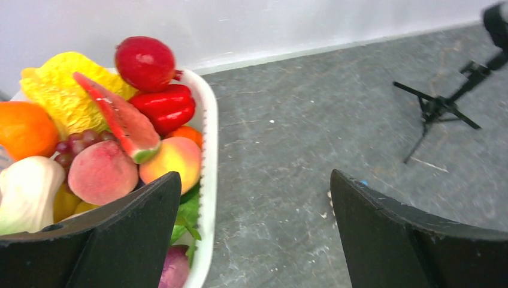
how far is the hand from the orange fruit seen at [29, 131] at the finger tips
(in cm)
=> ~30.2 cm.
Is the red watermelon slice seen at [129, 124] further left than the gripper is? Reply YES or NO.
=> YES.
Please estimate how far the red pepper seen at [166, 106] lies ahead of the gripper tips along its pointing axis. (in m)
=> ~0.191 m.
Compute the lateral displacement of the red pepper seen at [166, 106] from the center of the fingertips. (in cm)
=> Left 12.4 cm.
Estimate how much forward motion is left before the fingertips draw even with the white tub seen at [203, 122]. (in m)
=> ~0.163 m.
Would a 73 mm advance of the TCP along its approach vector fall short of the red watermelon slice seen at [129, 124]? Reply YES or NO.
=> YES.
